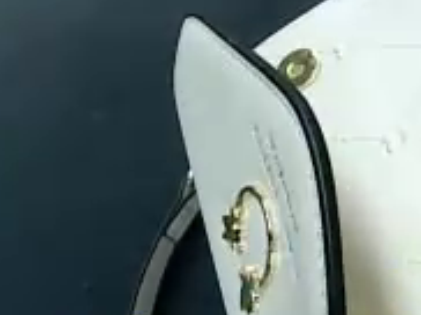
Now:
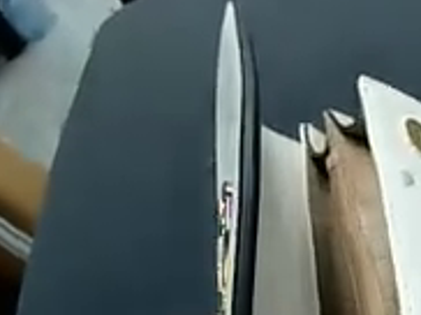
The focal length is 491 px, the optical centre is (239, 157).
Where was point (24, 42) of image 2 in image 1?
out of view
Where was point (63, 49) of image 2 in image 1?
out of view
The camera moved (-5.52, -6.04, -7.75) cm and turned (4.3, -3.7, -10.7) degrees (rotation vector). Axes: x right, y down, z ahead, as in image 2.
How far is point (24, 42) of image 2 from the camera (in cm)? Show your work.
In image 1: out of view, so can't triangulate
Estimated depth ≈ 348.8 cm
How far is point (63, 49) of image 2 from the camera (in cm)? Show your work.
In image 1: out of view, so can't triangulate
Estimated depth ≈ 302.7 cm
